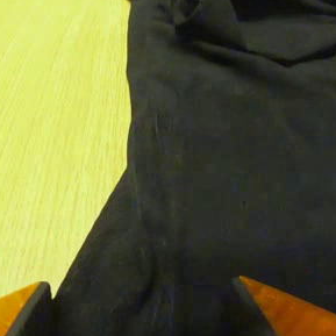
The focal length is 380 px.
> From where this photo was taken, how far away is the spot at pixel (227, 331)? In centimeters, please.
14 cm, roughly.
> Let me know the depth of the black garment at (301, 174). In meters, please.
It's 0.20 m away.
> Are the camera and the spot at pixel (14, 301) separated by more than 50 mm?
yes
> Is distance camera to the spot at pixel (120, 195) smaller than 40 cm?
yes
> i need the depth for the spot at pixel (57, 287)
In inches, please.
It's 6 in away.
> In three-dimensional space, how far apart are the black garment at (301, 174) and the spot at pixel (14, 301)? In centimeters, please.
My estimate is 16 cm.
